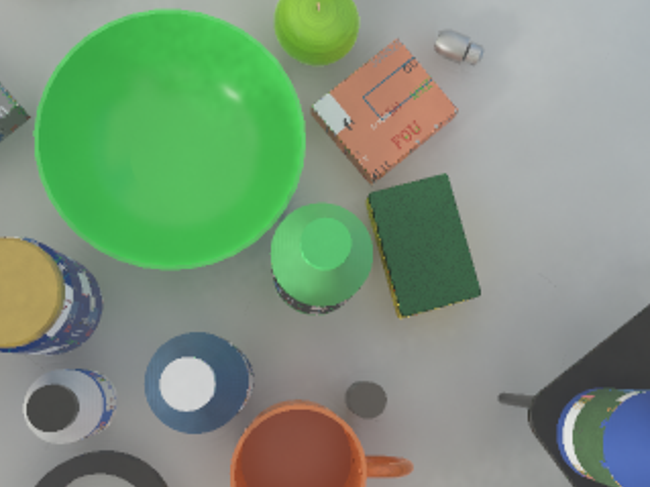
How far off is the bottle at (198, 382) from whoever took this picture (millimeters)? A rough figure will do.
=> Estimated at 585 mm.
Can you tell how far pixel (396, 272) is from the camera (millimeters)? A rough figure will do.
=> The camera is 764 mm from pixel (396, 272).
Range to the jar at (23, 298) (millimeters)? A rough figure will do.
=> I'd say 648 mm.
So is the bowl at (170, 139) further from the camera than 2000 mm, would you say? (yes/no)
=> no
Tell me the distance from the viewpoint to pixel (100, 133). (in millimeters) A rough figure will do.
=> Looks like 788 mm.
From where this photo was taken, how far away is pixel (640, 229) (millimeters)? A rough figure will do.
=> I'd say 810 mm.
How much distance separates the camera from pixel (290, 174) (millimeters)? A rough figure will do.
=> 756 mm or so.
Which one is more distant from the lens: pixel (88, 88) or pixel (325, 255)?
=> Pixel (88, 88) is more distant.
